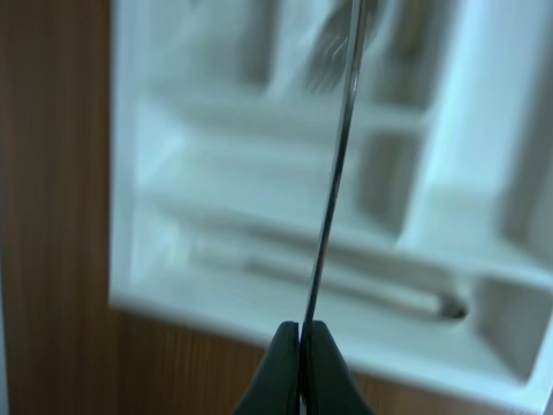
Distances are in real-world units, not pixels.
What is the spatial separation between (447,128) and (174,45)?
21.5 cm

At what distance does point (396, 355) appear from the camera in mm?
259

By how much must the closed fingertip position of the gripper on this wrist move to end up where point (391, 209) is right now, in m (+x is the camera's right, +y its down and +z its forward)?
(0.079, -0.033, 0.178)

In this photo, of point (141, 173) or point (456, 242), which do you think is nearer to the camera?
point (456, 242)

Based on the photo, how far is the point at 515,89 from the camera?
0.242m

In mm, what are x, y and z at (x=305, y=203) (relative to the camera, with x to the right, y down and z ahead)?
(24, -3, 302)

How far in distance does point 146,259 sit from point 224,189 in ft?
0.278

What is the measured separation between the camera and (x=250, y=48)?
0.290 metres

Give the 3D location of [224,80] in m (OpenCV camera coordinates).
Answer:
(-0.041, -0.101, 0.301)

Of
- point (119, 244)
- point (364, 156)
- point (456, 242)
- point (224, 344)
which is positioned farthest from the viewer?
point (224, 344)

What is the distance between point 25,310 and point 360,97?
16.41 inches

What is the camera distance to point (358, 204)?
0.290m

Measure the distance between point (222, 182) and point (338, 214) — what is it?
9.8 centimetres

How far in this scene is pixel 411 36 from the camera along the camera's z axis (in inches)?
9.98

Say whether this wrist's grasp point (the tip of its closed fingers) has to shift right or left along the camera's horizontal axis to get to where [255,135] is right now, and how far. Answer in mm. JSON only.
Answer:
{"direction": "left", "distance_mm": 23}

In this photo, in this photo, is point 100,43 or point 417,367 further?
point 100,43

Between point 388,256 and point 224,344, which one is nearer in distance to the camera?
point 388,256

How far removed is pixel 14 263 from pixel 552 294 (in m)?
0.494

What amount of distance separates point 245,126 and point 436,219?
0.165 m

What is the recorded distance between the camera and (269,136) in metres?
0.301

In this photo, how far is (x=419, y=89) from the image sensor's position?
258 mm

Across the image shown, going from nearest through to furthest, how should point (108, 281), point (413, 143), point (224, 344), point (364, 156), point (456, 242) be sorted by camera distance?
1. point (413, 143)
2. point (456, 242)
3. point (364, 156)
4. point (224, 344)
5. point (108, 281)

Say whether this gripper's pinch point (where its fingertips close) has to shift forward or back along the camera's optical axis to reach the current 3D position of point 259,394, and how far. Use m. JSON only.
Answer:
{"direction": "back", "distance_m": 0.035}

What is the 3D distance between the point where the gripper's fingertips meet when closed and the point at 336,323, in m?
0.197

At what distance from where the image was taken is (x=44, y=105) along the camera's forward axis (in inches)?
14.22

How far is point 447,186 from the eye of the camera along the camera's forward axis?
0.268 m

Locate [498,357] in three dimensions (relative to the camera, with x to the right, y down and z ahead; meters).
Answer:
(0.165, 0.112, 0.264)
